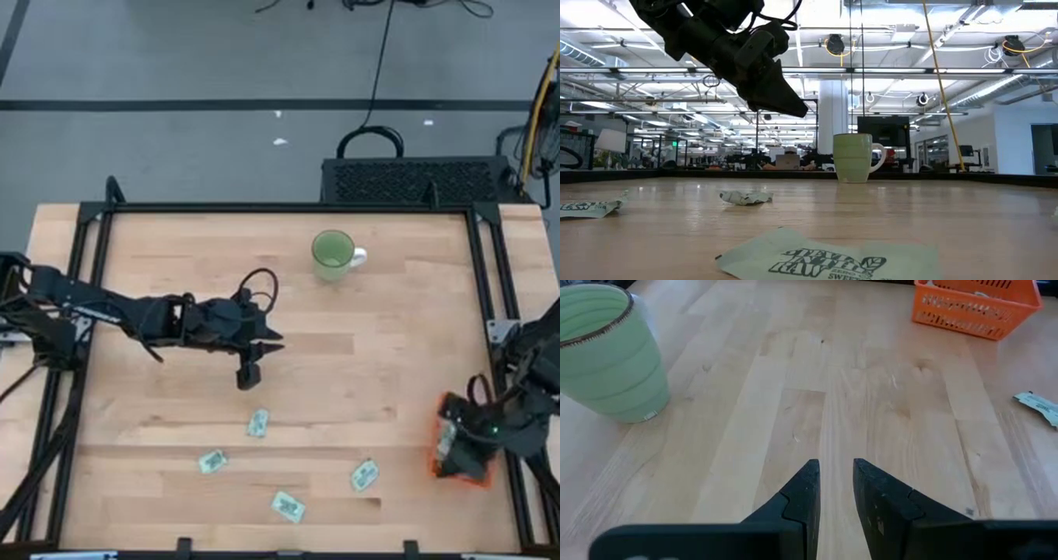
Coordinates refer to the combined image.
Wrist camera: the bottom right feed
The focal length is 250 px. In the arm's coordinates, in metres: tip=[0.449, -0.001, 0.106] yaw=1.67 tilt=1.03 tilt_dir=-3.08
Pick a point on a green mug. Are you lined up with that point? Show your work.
Green mug: pixel (609, 352)
Going straight down, the gripper lands at: (817, 536)
Gap right in the image ≈ -0.156 m
Gap up in the image ≈ 0.100 m
Image right, in the arm's axes = (cos(yaw), sin(yaw)) = (cos(1.67), sin(1.67)) = (-0.099, 0.995)
Image up, in the arm's axes = (-sin(yaw), cos(yaw)) = (-0.995, -0.099)
Move = gap right · image right + gap up · image up = -0.156 · (-0.099, 0.995) + 0.100 · (-0.995, -0.099) = (-0.084, -0.165) m
Target = tip + move = (0.449, -0.001) + (-0.084, -0.165) = (0.365, -0.166) m
Distance to move = √((-0.084)² + (-0.165)²) = 0.185 m
Lined up (within 0.02 m)? 0.185 ≥ 0.02, so no
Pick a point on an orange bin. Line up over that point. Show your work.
Orange bin: pixel (974, 309)
Going straight down, the gripper lands at: (817, 536)
Gap right in the image ≈ 0.206 m
Gap up in the image ≈ 0.265 m
Image right, in the arm's axes = (cos(yaw), sin(yaw)) = (cos(1.67), sin(1.67)) = (-0.099, 0.995)
Image up, in the arm's axes = (-sin(yaw), cos(yaw)) = (-0.995, -0.099)
Move = gap right · image right + gap up · image up = 0.206 · (-0.099, 0.995) + 0.265 · (-0.995, -0.099) = (-0.284, 0.179) m
Target = tip + move = (0.449, -0.001) + (-0.284, 0.179) = (0.165, 0.178) m
Distance to move = √((-0.284)² + 0.179²) = 0.336 m
Lined up before moving (within 0.02 m)? 0.336 ≥ 0.02, so no
